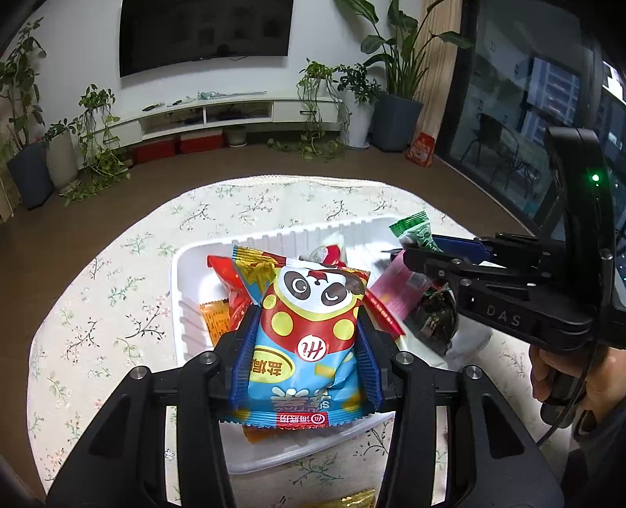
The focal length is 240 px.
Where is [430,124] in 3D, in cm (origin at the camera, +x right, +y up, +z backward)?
(122.5, 123.8, -189.2)

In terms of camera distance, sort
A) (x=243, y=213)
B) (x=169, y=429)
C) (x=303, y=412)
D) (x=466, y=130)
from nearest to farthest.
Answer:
(x=303, y=412) < (x=169, y=429) < (x=243, y=213) < (x=466, y=130)

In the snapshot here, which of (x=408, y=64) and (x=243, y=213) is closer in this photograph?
(x=243, y=213)

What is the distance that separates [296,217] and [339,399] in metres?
0.248

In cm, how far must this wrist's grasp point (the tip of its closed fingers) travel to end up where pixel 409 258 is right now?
9.3

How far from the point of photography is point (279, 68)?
1530 mm

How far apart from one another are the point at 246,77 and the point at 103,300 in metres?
1.957

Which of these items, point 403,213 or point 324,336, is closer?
point 324,336

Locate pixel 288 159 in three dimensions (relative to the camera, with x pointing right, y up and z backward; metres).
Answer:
(-0.117, 0.629, -1.583)

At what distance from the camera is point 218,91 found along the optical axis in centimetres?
151.4

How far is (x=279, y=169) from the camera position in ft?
4.823

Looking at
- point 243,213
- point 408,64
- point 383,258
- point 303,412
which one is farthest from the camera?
point 408,64

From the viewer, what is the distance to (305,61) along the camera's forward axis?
5.011 feet

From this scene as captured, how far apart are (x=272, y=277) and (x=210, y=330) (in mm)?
102

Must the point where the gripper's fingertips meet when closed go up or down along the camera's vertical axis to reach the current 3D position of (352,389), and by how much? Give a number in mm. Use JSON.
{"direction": "down", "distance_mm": 24}

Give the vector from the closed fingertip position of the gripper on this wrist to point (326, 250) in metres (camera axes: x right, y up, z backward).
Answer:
(0.018, 0.035, -0.078)

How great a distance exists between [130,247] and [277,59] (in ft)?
6.374

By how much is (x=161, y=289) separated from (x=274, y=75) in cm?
198.2

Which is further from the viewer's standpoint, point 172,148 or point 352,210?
point 172,148

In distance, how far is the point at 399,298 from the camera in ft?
0.654

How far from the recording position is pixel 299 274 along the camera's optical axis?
0.110 meters

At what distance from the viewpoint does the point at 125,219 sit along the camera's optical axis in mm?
999

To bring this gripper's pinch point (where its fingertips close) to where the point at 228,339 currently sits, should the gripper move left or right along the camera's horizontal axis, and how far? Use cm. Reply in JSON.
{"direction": "left", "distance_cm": 3.0}

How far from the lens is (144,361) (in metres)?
0.155

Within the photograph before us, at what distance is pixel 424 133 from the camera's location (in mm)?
1925

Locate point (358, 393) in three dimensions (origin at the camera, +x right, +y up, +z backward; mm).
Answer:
(23, -61, -88)

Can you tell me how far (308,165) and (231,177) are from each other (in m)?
0.519
